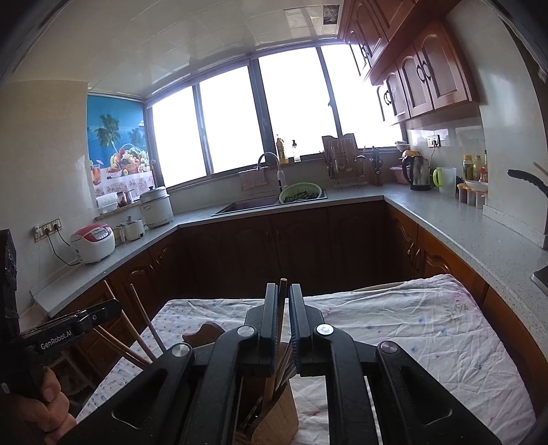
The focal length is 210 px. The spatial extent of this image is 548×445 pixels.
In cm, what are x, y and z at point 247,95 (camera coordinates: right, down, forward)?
(-30.2, -137.3, 173.7)

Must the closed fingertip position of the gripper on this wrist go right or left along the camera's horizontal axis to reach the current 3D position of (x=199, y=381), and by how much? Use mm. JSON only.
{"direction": "left", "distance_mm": 31}

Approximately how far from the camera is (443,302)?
1.078 ft

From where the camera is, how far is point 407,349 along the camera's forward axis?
0.878 feet

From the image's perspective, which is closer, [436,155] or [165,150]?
[436,155]

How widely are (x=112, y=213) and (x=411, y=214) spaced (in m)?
2.02

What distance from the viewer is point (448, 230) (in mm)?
525

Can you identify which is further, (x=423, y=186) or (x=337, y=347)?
(x=423, y=186)

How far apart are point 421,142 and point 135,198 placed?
270.2 centimetres

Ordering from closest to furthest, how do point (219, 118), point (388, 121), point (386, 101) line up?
point (386, 101) < point (388, 121) < point (219, 118)

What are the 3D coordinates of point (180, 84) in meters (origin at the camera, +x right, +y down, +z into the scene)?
(-1.086, -1.667, 1.702)

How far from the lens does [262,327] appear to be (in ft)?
0.28

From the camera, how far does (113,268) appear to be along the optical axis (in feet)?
2.78

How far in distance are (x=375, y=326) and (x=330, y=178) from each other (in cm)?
135.7

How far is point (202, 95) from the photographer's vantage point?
1.79 metres

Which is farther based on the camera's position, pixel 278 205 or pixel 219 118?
pixel 219 118

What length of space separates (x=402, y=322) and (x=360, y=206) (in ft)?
3.11

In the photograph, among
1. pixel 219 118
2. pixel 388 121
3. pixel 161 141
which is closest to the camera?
pixel 388 121

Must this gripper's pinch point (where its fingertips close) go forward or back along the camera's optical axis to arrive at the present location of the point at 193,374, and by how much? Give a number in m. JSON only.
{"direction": "back", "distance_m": 0.068}

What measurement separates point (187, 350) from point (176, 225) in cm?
158.3

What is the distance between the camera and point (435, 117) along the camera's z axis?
834 millimetres

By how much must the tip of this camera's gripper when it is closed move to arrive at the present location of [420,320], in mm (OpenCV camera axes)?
(274, 129, 187)

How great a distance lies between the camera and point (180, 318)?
1.539 ft

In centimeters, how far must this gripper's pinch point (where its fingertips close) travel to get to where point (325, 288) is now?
136.9

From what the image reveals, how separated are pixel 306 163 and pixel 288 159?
0.531 ft

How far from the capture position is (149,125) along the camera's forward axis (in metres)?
1.89

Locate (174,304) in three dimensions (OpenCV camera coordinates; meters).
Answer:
(-0.303, 0.201, 0.537)
